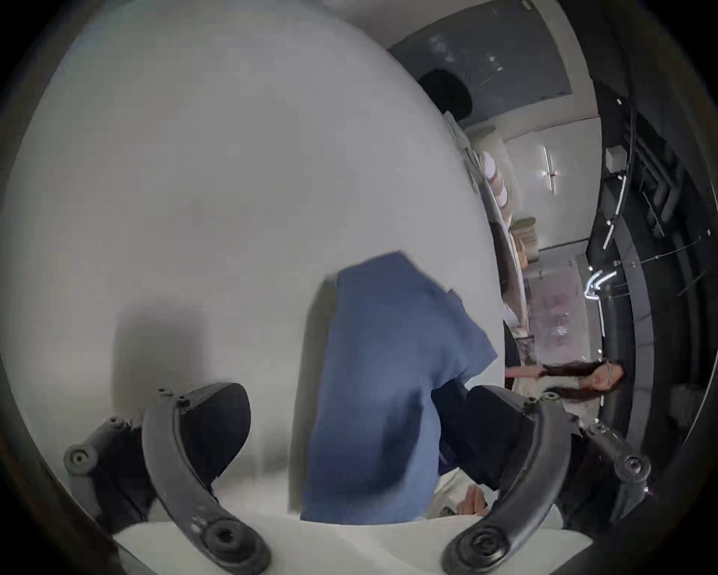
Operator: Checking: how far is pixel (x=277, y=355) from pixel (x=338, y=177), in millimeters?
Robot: I get 136 millimeters.
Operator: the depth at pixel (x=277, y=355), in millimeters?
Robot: 100 millimeters.
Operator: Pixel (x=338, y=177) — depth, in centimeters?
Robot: About 15.5 centimeters.
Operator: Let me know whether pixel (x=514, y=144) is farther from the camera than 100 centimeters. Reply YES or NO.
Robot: YES
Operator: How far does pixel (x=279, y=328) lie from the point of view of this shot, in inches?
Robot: Roughly 4.1 inches from the viewpoint.
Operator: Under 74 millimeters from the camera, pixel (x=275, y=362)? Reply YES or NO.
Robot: NO
